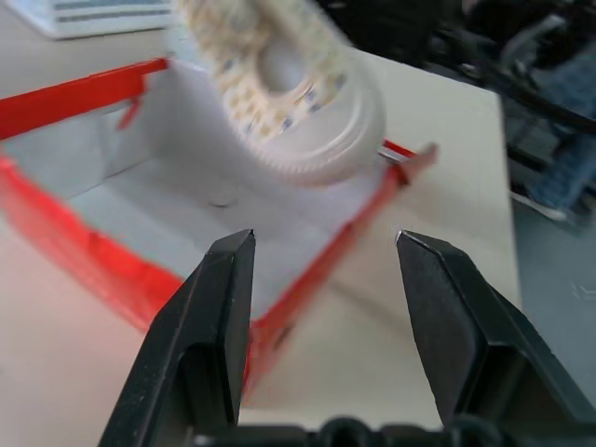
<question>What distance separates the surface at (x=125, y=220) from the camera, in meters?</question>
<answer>Estimated at 0.241 meters.</answer>
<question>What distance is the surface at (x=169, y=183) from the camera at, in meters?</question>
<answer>0.273 meters or so.</answer>
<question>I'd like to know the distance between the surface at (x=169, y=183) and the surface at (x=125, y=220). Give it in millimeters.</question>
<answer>The distance is about 46 millimeters.</answer>
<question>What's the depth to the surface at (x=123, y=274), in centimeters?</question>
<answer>Estimated at 14.1 centimeters.</answer>
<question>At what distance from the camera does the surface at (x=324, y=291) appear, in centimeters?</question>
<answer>It's 22.6 centimeters away.</answer>
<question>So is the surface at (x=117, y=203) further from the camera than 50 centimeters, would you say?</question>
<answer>No.</answer>
